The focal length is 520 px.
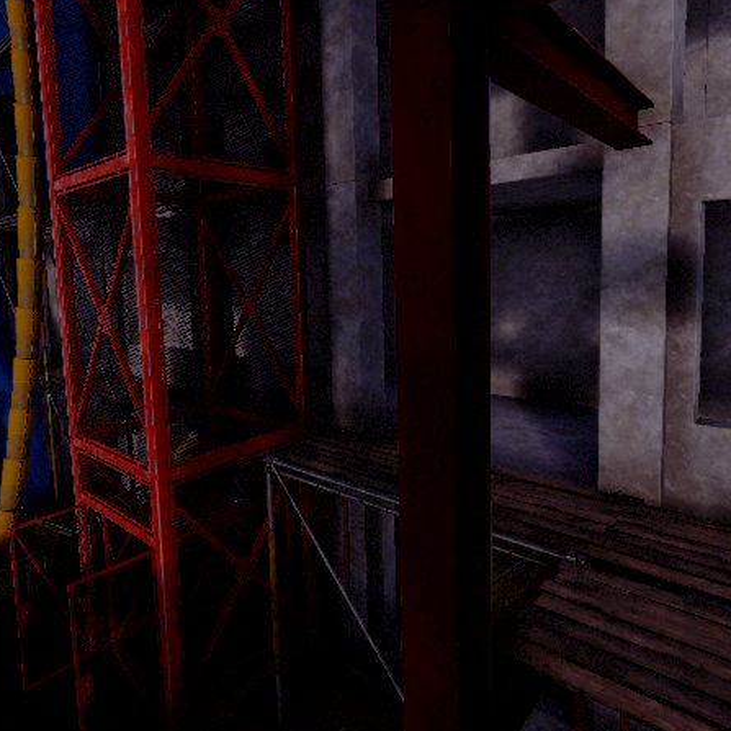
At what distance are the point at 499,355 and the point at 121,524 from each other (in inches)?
299

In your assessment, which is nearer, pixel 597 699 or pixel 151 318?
pixel 597 699

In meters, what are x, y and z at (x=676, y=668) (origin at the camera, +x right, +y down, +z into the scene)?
(1.83, 1.77, 3.36)

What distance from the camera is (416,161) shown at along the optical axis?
241 centimetres

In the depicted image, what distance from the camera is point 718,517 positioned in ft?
18.1

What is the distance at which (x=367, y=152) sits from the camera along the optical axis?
766cm

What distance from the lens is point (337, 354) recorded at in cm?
826

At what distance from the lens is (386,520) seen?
27.9ft

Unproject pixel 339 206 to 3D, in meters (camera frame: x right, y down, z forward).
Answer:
(-0.41, -2.44, 7.78)

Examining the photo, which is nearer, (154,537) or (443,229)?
(443,229)

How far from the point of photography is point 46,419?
2359 centimetres

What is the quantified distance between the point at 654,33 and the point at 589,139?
4545 millimetres

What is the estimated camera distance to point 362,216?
25.3 ft

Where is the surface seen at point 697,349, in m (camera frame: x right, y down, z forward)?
(3.33, -0.19, 5.44)

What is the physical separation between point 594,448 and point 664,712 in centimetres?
515

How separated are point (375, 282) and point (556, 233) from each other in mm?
4081

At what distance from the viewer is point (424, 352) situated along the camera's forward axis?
2.56 m

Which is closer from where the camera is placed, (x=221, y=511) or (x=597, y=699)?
(x=597, y=699)

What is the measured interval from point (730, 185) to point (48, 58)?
8888 mm

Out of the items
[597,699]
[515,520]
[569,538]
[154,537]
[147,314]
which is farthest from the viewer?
[154,537]

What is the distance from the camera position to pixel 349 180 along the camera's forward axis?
7.58 meters

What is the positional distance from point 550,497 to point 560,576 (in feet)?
4.72

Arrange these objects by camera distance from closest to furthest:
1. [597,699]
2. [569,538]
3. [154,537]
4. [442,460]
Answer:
[442,460], [597,699], [569,538], [154,537]
